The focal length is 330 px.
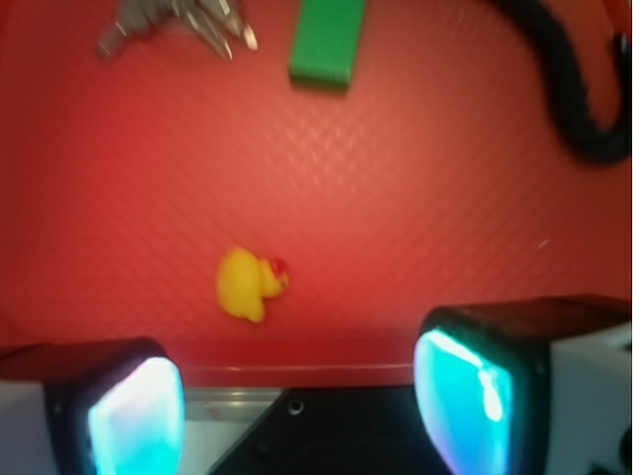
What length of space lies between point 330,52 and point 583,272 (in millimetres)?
171

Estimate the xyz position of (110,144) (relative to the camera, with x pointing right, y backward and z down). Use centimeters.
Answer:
(-10.2, -17.0, -5.2)

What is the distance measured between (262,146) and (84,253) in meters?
0.112

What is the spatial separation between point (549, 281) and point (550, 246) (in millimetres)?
18

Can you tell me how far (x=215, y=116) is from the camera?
16.8 cm

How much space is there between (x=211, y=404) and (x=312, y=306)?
72 millimetres

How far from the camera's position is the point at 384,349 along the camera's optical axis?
6.12 inches

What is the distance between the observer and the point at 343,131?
0.542 feet

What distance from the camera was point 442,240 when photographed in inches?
6.40

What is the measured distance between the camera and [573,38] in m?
0.160

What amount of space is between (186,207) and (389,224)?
104 mm

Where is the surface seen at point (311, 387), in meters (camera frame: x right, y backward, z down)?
(0.005, -0.150, 0.067)

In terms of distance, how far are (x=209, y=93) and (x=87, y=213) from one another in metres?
0.092

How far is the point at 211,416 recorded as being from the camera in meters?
0.165

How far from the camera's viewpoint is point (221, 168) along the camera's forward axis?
168 millimetres

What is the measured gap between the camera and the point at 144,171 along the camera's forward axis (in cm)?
16.9

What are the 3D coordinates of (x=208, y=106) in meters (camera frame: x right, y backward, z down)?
(-0.048, -0.168, -0.071)

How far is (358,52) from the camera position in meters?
0.165
